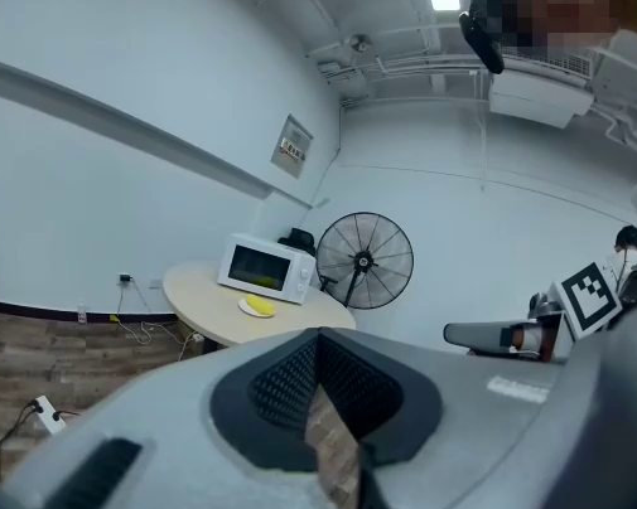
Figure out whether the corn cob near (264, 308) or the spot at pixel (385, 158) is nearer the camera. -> It looks like the corn cob near (264, 308) is nearer.
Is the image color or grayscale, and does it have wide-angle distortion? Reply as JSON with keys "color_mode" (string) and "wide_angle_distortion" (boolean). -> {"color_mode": "color", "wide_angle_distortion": true}
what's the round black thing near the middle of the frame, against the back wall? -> It's a black fan with a round wire cage.
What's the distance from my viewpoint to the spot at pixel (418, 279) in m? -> Its depth is about 1.70 m.
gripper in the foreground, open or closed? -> Looks open, nothing held
